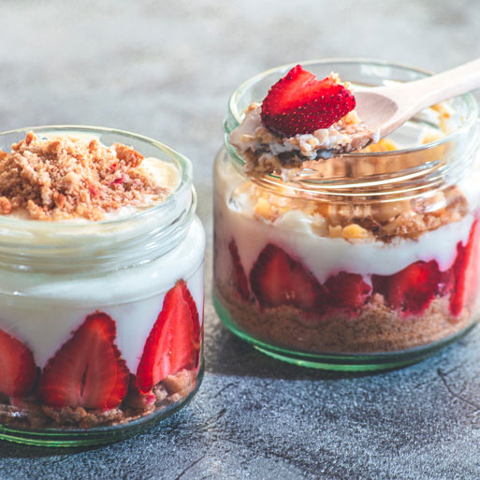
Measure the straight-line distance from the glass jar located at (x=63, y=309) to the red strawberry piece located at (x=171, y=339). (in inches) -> 1.5
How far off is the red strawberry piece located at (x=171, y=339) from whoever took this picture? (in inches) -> 16.4
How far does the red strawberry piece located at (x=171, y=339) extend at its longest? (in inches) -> 1.3
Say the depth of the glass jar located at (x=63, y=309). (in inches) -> 15.5
